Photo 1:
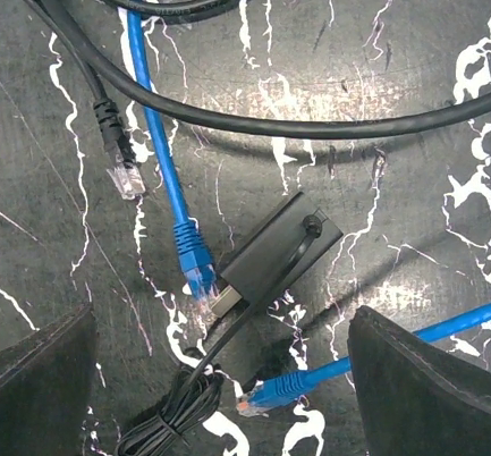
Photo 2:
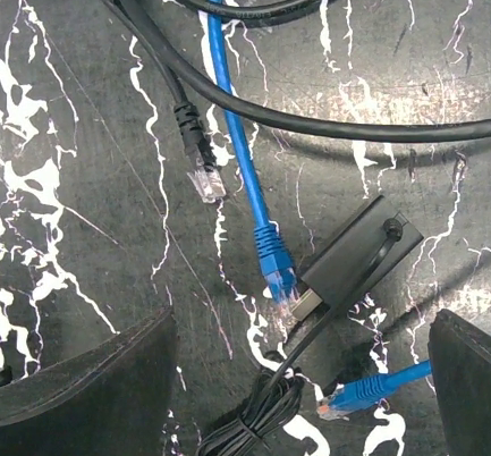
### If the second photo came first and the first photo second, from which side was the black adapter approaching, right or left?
Right

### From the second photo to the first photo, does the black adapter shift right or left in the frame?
Left

